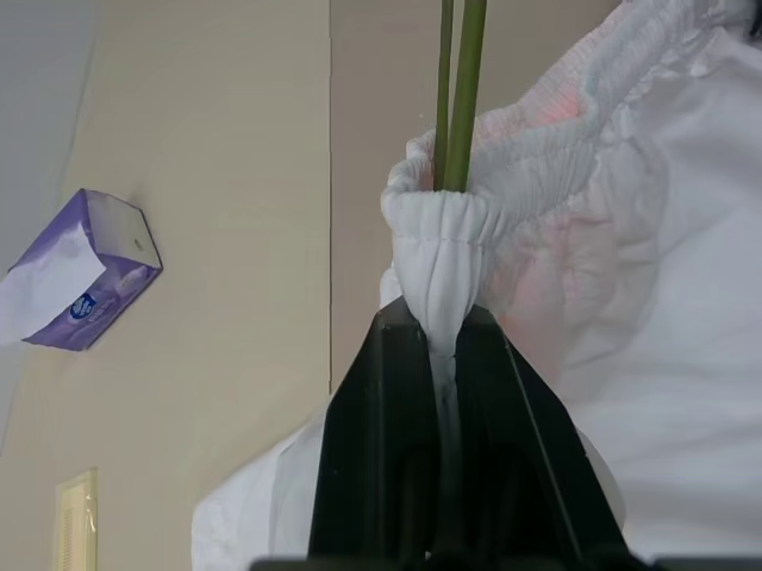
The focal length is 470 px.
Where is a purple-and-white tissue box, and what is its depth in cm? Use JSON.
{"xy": [93, 261], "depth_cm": 36.8}
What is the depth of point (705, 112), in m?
0.21
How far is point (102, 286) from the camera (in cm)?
38.0
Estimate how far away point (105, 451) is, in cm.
38.3
